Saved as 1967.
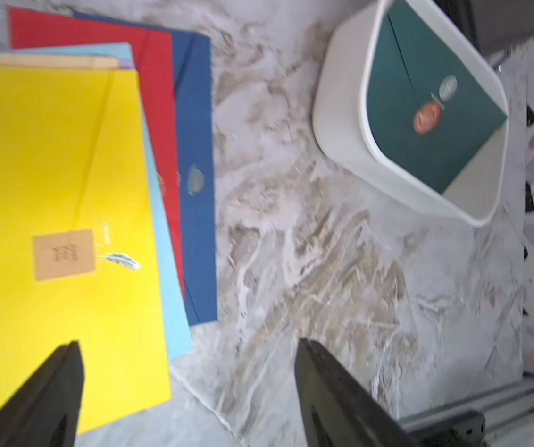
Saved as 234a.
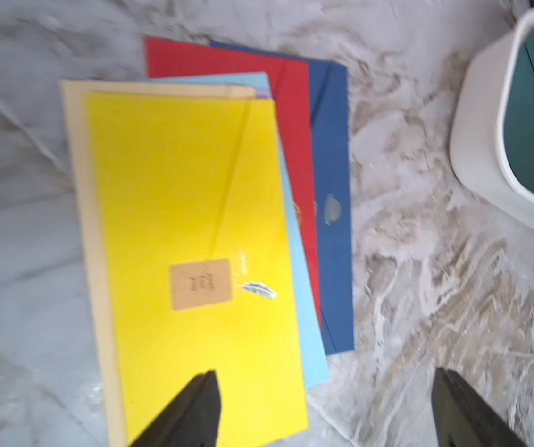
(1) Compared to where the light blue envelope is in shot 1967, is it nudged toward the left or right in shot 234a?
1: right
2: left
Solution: 1
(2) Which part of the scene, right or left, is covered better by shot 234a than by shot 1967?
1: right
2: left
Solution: 2
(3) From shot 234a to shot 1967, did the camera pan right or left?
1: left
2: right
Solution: 2
